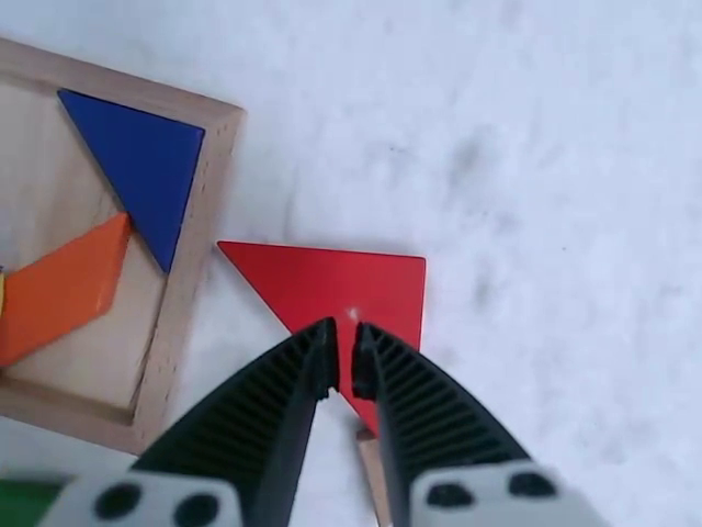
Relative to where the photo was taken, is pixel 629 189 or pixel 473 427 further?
pixel 629 189

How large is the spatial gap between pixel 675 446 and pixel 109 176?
0.21 m

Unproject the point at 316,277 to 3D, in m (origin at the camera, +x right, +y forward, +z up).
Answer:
(-0.015, 0.162, -0.004)

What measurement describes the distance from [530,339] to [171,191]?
5.12 inches

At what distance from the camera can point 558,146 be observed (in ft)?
0.55

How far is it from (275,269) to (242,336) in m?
0.03

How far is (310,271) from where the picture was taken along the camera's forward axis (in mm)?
162

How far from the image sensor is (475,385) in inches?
6.88

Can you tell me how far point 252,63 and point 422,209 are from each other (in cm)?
7.4

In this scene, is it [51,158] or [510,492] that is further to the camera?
[51,158]

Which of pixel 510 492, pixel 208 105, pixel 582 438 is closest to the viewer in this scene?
pixel 510 492

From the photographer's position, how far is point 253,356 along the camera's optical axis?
17.1cm

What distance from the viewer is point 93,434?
0.17 meters

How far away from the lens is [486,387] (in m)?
0.17

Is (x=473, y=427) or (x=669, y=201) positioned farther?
(x=669, y=201)

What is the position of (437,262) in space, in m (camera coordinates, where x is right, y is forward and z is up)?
(0.026, 0.170, 0.000)

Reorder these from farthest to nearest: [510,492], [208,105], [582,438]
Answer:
[582,438], [208,105], [510,492]

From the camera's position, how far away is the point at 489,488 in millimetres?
76

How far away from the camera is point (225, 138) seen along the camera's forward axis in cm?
15.6

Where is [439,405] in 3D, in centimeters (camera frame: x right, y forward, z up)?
(1.5, 9.7, -2.8)

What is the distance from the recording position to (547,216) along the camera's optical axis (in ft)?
0.56

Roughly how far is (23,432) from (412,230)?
0.15 m

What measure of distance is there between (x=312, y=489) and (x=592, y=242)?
131 mm
